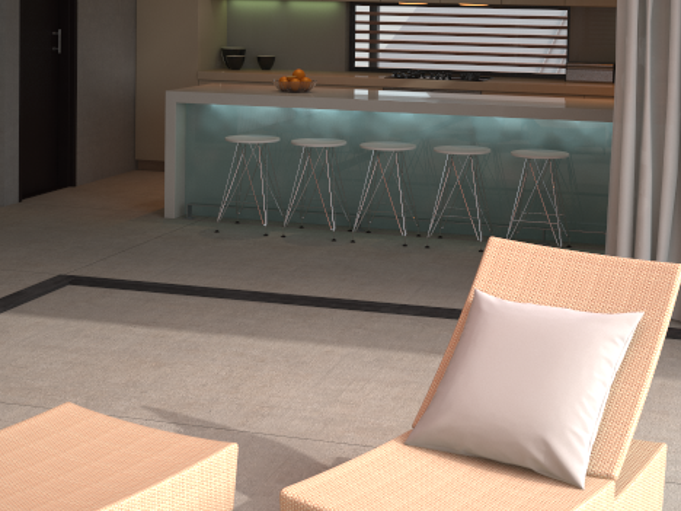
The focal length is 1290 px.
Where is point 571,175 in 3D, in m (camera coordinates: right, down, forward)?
(1.52, -0.52, 8.43)

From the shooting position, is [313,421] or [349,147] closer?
[313,421]

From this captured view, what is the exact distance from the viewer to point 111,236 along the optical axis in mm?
8534

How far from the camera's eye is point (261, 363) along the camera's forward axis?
585 cm

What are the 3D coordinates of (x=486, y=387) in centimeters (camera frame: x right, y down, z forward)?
(44, 39, 394)

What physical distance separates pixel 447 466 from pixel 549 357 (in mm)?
436

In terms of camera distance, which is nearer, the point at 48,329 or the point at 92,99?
the point at 48,329

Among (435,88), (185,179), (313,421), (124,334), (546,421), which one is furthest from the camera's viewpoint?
(435,88)

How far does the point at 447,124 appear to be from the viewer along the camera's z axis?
8621mm

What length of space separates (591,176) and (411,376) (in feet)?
10.5

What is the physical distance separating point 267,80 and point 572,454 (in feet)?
25.0

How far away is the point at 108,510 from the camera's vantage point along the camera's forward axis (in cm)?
356

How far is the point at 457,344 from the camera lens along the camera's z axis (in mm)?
4146

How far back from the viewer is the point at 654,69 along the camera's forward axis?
20.8 feet

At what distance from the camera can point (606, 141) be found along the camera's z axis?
27.3 feet

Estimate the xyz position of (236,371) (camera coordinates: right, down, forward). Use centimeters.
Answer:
(-45, 49, 572)

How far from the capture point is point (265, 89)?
9.28 meters

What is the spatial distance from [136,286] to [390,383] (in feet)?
6.95

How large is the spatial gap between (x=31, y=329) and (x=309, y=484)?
3012 millimetres

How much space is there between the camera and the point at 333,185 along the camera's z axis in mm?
8542

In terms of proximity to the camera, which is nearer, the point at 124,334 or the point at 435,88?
the point at 124,334

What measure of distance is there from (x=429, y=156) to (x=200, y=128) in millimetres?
1698

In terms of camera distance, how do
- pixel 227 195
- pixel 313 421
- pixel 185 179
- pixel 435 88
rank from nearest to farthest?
pixel 313 421
pixel 227 195
pixel 185 179
pixel 435 88
